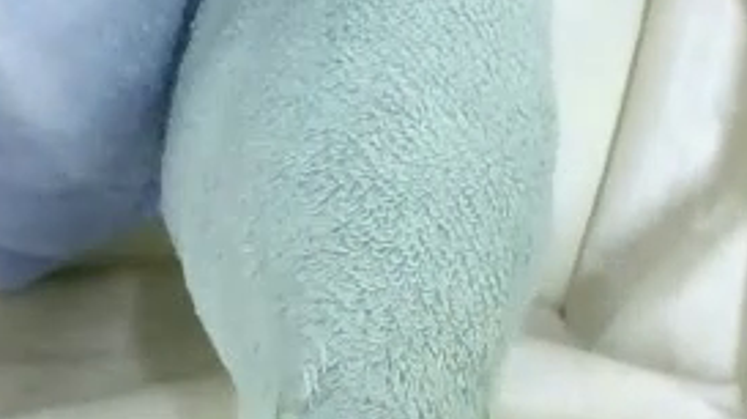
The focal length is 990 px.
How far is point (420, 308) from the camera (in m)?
0.13
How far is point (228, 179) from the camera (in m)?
0.15
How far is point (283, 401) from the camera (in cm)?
13.3
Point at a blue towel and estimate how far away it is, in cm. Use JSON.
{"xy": [365, 102], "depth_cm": 14.5}
